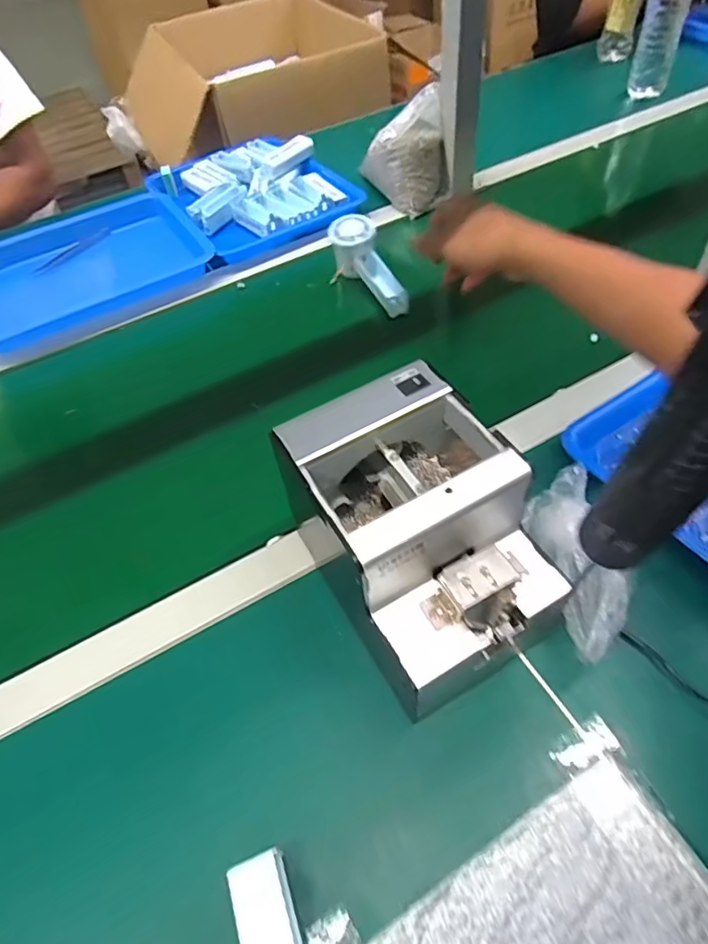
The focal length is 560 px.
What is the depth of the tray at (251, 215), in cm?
88.0
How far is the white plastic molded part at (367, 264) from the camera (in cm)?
71.8
